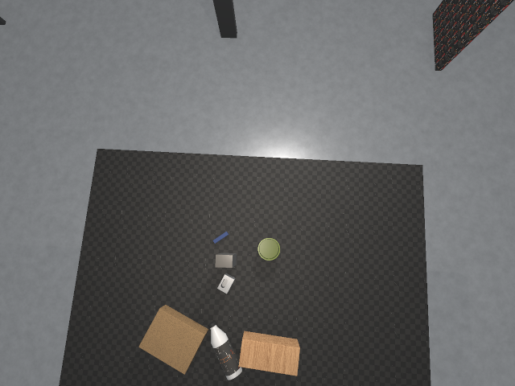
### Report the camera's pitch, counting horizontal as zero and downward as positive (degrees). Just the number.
80

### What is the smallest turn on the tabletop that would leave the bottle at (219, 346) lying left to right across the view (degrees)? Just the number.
63

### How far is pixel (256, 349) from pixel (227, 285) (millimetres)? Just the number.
249

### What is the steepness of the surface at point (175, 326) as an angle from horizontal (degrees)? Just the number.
0

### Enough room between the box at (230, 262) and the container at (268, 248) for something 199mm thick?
No.

